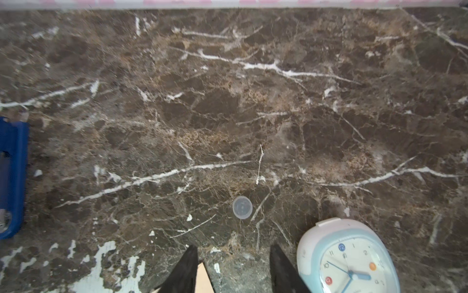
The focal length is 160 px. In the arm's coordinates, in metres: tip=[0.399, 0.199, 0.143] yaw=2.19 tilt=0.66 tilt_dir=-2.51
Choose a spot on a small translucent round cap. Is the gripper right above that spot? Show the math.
Small translucent round cap: pixel (242, 207)
Spot straight below the gripper: (232, 206)
Error right in the image ≈ 0.014 m
Error up in the image ≈ -0.001 m
Image right, in the arm's axes = (cos(yaw), sin(yaw)) = (cos(2.19), sin(2.19)) = (-0.580, 0.814)
Image up, in the arm's axes = (-sin(yaw), cos(yaw)) = (-0.814, -0.580)
Move = error right · image right + error up · image up = 0.014 · (-0.580, 0.814) + (-0.001) · (-0.814, -0.580) = (-0.007, 0.012) m
Target = tip + move = (0.399, 0.199) + (-0.007, 0.012) = (0.392, 0.211) m
Length of the move = √((-0.007)² + 0.012²) = 0.014 m
Lined up (within 0.02 m)? 0.014 < 0.02, so yes
